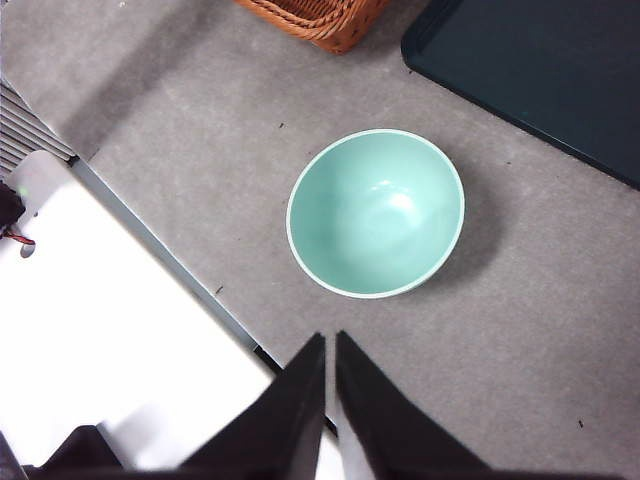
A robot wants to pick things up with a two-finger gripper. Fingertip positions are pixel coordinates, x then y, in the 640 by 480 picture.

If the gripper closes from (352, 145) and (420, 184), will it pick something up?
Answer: No

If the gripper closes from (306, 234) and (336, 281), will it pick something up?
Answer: No

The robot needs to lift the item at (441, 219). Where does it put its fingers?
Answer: [[295, 272], [347, 241]]

